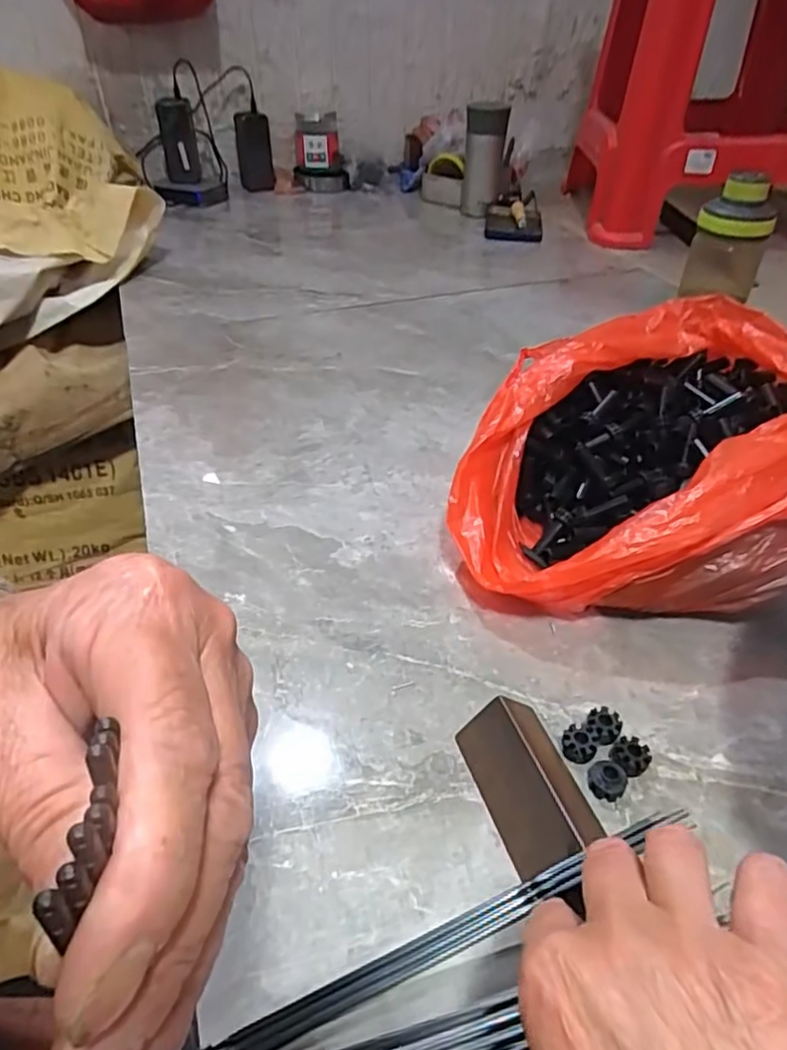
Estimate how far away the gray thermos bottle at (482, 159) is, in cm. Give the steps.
Edge pixels: (489, 101), (481, 217)
Actual size ~ 20.4 cm
Size in the image = sqrt((489 - 481)**2 + (217 - 101)**2) = 116 px
Focal length ~ 650 px
Distance from the camera = focal length * actual size / size in the image = 650 * 20.4 / 116 = 114.3 cm
